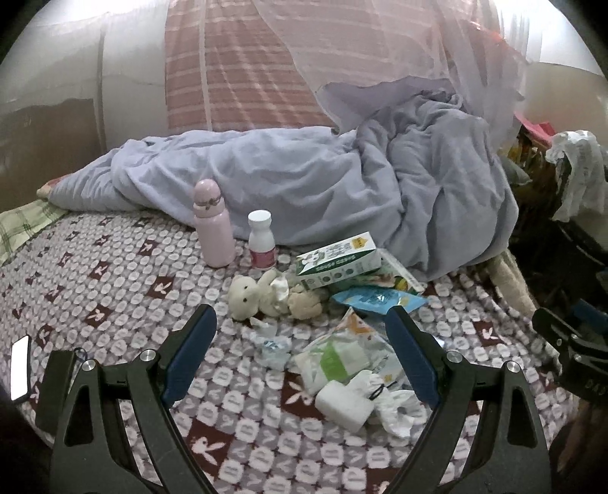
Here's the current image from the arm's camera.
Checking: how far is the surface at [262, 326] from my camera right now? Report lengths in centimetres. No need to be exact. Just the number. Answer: 29
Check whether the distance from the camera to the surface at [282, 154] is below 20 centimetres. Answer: no
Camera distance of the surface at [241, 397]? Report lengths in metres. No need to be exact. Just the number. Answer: 0.22
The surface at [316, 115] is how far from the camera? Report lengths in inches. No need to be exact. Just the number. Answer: 50
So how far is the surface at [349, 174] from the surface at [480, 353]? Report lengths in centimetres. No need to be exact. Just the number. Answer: 37
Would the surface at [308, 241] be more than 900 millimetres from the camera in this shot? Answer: no
